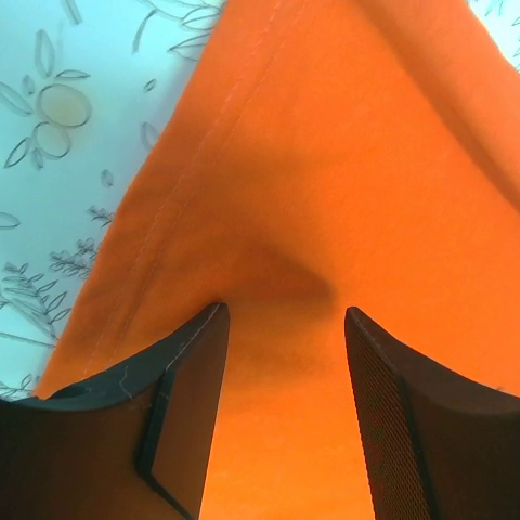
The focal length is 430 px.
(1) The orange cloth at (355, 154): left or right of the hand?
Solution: right
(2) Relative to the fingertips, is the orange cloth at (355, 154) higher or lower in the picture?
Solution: higher
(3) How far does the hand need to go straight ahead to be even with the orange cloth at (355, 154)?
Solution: approx. 4 centimeters
